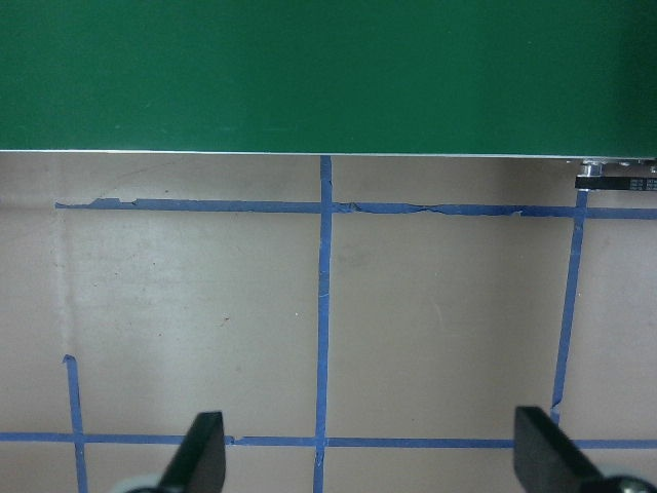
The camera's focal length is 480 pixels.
For pixel (178,375) versus pixel (576,153), the deeper object is pixel (178,375).
The distance between the lens and pixel (529,359) is 474 mm.
Relative to the camera, pixel (402,356) sits at a depth of 472 mm.
Pixel (194,332) has a depth from the camera of 465 mm.
The estimated depth of pixel (68,84) from the camera is 353 mm.
The depth at pixel (475,44) is 350 mm.
Pixel (475,44) and pixel (529,359) sit about 302 mm from each other.
